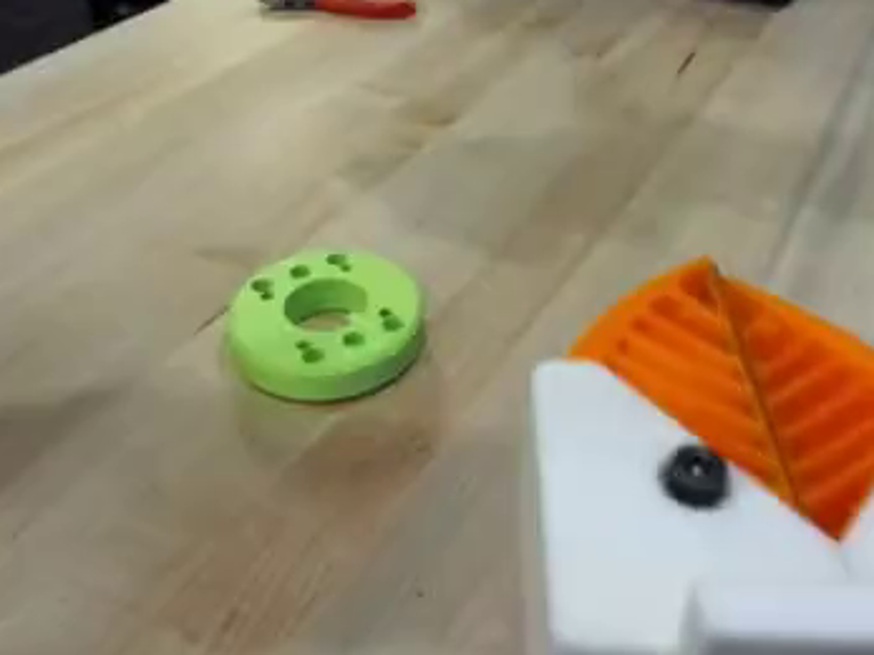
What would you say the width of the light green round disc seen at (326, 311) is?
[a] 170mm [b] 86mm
[b] 86mm
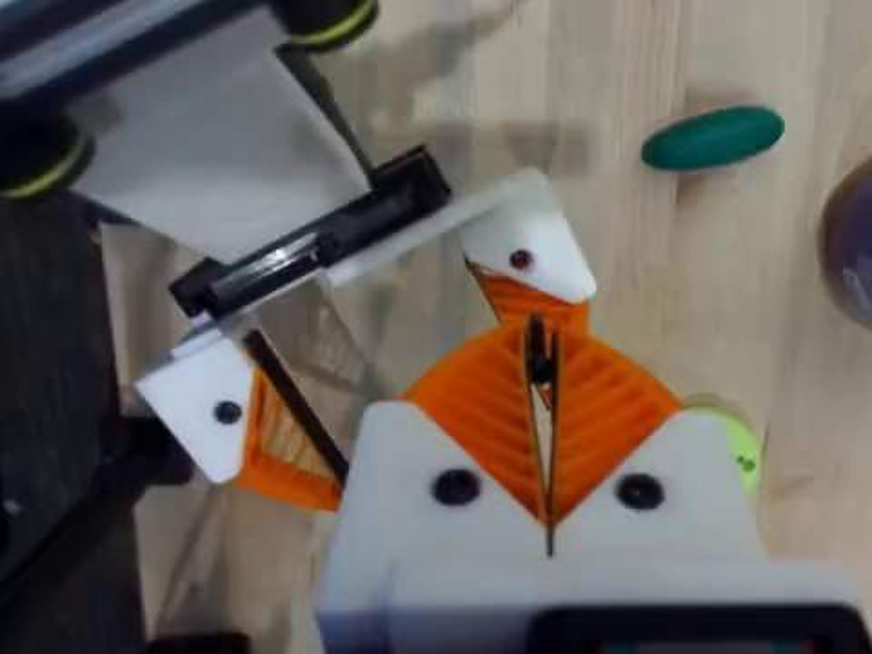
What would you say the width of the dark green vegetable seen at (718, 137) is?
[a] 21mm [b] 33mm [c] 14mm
[b] 33mm
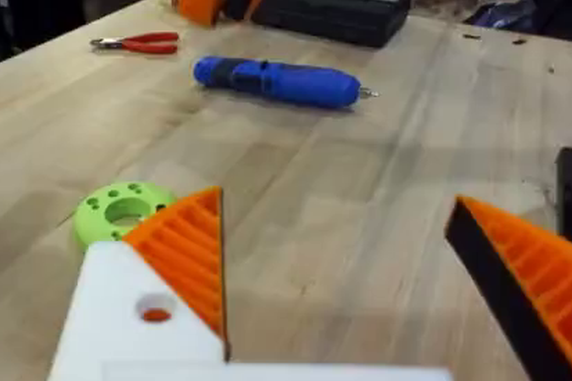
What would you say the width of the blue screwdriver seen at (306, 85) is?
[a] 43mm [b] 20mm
[a] 43mm
